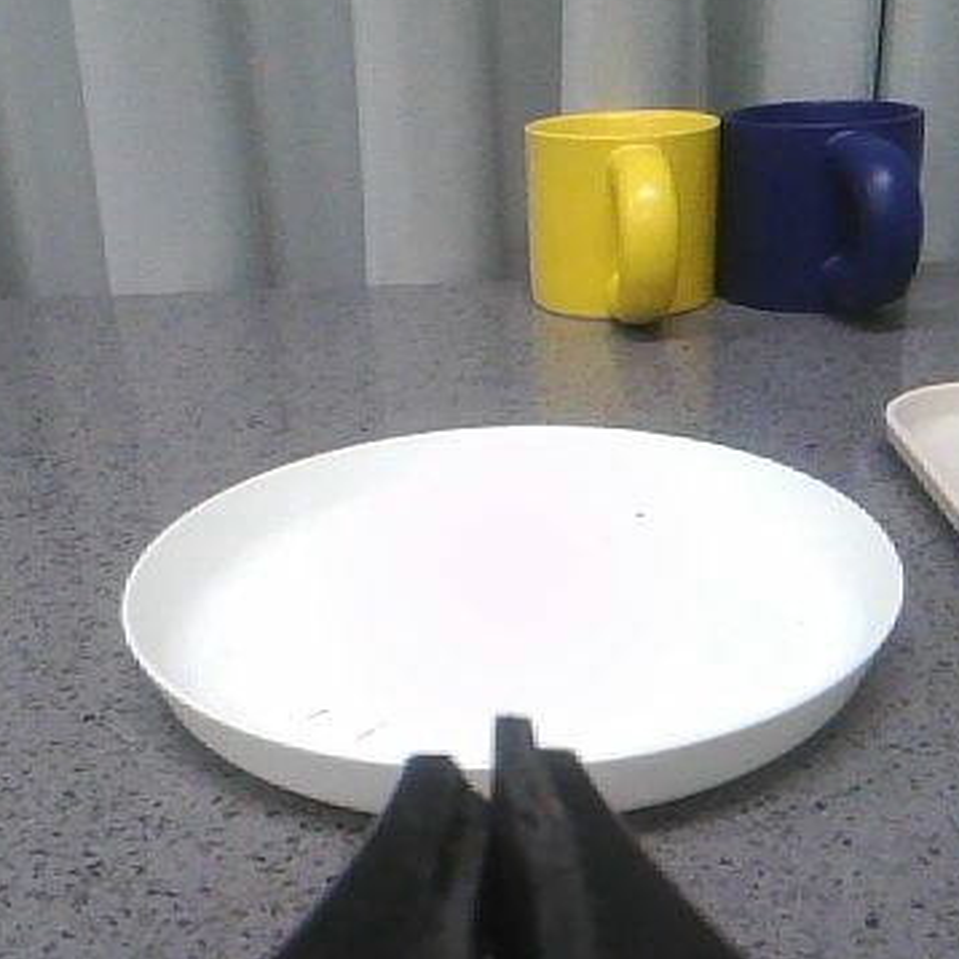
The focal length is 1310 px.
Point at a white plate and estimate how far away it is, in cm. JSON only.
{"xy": [515, 598], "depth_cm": 34.4}
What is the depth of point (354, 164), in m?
0.672
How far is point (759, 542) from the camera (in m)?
0.358
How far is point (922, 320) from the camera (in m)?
0.571
